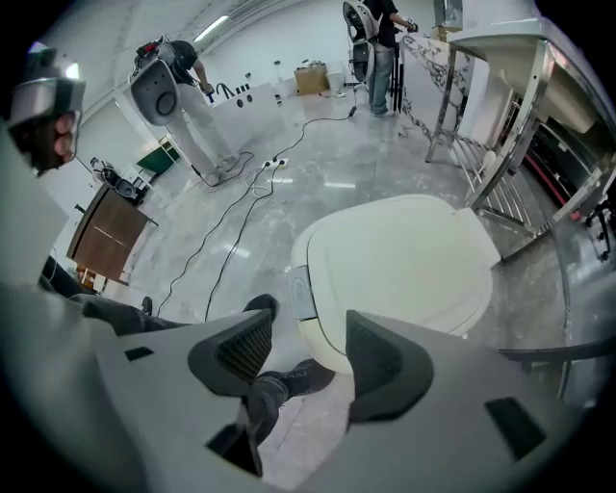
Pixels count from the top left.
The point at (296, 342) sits 49 cm from the camera.
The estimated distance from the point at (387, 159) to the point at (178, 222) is 173 cm.
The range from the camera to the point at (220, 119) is 113 cm.
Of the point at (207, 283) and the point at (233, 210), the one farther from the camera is the point at (233, 210).
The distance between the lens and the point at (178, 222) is 102 cm.
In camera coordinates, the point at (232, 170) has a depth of 120 cm.
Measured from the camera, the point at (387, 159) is 85 cm away.
